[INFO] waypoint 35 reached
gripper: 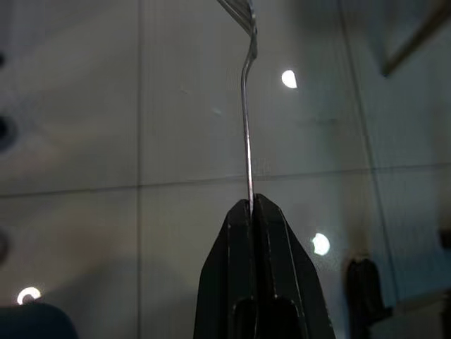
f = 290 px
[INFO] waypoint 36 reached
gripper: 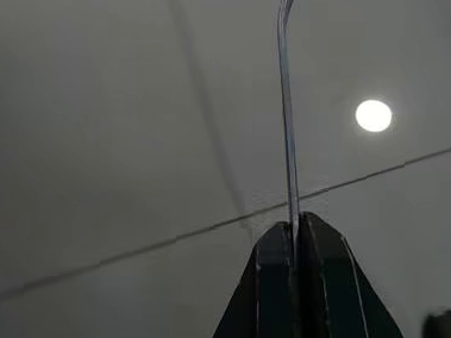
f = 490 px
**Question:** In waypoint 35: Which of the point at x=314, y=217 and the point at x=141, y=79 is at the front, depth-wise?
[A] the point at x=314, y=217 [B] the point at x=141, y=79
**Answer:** A

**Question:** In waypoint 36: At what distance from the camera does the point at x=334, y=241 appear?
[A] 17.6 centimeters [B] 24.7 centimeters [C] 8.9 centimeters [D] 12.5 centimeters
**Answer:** C

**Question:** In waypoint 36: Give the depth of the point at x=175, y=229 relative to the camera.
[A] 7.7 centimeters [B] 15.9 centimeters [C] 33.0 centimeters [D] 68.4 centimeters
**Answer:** D

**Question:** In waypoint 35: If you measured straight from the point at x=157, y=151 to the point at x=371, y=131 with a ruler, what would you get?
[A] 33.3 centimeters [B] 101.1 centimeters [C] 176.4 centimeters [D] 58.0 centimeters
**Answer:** D

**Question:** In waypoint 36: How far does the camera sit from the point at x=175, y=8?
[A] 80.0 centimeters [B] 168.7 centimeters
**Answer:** A

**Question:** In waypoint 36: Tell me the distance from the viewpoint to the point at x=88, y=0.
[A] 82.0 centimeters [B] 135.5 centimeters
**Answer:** A

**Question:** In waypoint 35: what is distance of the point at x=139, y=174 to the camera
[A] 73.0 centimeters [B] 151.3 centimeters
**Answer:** A

